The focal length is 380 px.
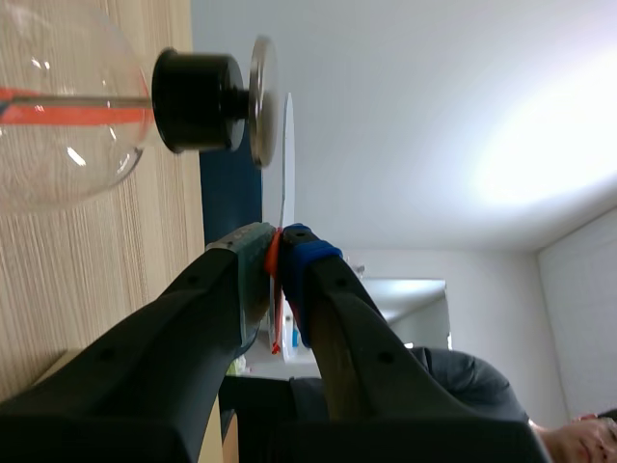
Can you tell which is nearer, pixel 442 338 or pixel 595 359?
pixel 595 359

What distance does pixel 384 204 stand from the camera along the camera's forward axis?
2100mm

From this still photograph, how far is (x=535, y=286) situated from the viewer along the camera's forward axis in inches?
101.73

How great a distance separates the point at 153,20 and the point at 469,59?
1.08 m

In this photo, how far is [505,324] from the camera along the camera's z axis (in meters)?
2.51

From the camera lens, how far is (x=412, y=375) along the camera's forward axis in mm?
62

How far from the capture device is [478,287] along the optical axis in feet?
8.56

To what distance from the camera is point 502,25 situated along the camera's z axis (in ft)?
3.49

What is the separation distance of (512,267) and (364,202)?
51.97 inches

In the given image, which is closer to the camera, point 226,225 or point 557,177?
point 226,225

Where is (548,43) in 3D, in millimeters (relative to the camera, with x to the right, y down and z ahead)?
(700, -556, 1112)

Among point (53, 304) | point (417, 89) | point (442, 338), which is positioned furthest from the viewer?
point (442, 338)

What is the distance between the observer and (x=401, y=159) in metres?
1.70

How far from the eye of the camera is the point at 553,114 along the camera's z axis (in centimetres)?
138.7

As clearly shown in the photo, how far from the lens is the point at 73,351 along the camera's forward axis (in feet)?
0.85

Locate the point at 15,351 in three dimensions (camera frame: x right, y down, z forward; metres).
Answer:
(-0.171, 0.070, 0.213)

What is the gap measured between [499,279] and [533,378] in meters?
0.66

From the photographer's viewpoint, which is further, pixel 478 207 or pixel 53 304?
pixel 478 207

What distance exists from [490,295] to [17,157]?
109.80 inches

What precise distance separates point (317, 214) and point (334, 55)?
3.859 ft

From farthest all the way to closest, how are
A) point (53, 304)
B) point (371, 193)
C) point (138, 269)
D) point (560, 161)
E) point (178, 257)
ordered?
point (371, 193) > point (560, 161) > point (178, 257) > point (138, 269) > point (53, 304)

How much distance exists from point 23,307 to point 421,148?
158.7cm

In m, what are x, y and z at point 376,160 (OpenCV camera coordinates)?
(0.283, -0.314, 1.720)
